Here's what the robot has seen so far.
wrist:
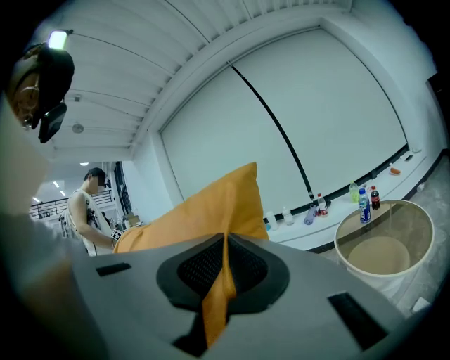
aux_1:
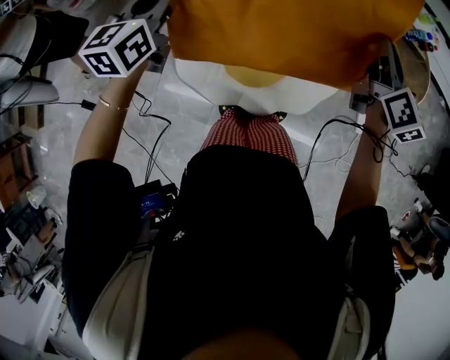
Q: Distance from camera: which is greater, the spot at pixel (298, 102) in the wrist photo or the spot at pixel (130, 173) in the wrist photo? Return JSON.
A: {"estimate": "spot at pixel (130, 173) in the wrist photo"}
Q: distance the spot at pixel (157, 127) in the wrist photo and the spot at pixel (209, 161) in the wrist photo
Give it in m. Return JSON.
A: {"estimate_m": 1.39}
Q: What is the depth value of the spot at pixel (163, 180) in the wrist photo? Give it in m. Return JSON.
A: {"estimate_m": 1.59}
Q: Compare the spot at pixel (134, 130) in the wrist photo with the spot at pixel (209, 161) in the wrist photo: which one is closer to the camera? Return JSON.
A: {"estimate": "spot at pixel (209, 161) in the wrist photo"}
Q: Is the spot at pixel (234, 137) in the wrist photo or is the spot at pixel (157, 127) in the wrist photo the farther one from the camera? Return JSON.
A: {"estimate": "spot at pixel (157, 127) in the wrist photo"}
